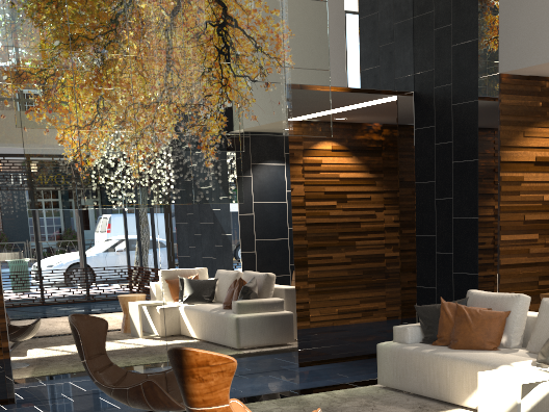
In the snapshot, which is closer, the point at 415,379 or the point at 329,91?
the point at 415,379

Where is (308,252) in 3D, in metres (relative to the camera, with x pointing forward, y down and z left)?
(12.66, 0.64, -0.46)

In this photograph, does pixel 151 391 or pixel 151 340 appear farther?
pixel 151 340

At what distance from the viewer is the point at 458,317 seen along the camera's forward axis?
7.37m

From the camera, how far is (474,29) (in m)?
9.07

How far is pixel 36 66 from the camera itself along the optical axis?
727 centimetres

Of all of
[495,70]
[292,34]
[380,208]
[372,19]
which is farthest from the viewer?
[380,208]

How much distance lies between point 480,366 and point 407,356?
3.19ft

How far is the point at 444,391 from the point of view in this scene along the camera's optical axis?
7.00 m

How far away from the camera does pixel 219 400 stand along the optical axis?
438 centimetres

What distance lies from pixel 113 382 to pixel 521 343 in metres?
3.28

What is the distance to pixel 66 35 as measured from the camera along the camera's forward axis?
291 inches

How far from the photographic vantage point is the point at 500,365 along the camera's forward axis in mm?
6437

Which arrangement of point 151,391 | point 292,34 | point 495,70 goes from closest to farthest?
1. point 151,391
2. point 292,34
3. point 495,70

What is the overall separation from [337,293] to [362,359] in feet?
10.7

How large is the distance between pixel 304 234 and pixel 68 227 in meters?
4.93

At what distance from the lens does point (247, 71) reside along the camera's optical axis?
8057mm

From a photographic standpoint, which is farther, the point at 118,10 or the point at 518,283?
the point at 518,283

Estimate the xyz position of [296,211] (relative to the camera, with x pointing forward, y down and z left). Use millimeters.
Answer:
(12590, 89, -308)

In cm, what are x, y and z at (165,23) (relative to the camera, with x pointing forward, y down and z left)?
(774, -139, 83)

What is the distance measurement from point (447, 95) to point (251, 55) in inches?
93.4

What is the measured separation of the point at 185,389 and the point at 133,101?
144 inches

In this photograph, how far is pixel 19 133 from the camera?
26.6ft
